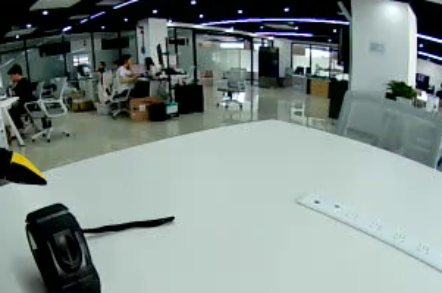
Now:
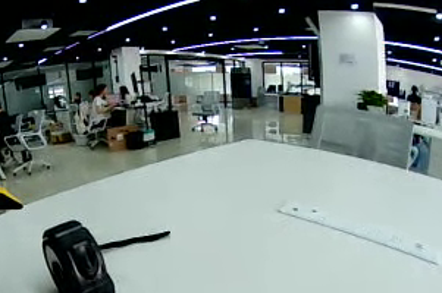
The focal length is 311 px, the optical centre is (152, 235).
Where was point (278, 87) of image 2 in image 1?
[306, 69]
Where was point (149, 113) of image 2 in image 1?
[173, 86]
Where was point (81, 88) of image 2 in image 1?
[106, 57]
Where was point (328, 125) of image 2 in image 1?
[355, 112]
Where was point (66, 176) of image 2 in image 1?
[86, 144]
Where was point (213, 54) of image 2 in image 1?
[242, 31]
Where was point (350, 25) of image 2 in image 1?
[382, 14]
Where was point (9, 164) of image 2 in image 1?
[28, 131]
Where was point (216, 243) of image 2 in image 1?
[223, 236]
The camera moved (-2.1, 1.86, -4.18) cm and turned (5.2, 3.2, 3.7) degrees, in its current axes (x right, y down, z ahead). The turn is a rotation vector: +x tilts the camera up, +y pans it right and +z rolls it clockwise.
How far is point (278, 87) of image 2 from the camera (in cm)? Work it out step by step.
Same point in image 1: (306, 69)
Lens distortion: too large to triangulate
Depth by eye ~ 545.0 cm
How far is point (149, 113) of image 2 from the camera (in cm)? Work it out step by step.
Same point in image 1: (173, 86)
Lens distortion: too large to triangulate
Depth by eye ~ 532.1 cm
